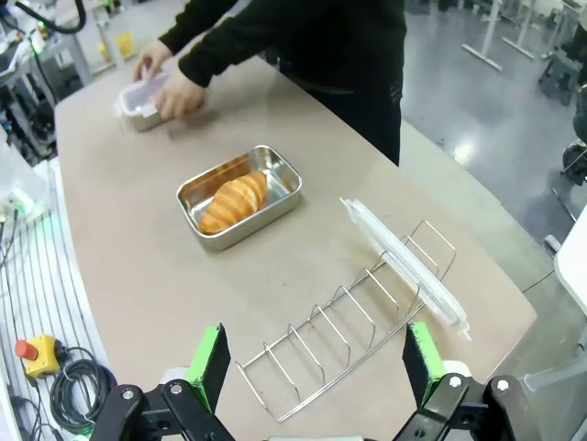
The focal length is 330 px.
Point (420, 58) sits 2.52 meters from the camera.
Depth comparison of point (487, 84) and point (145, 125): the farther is point (487, 84).
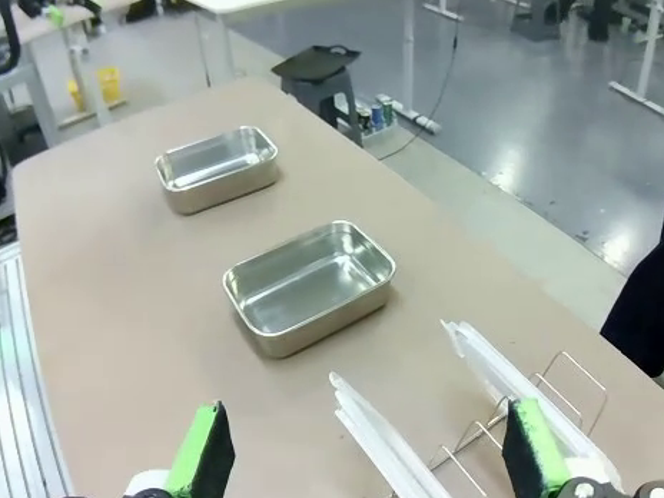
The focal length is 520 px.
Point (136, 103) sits 3.15 meters from the camera.
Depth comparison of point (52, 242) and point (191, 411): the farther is point (52, 242).
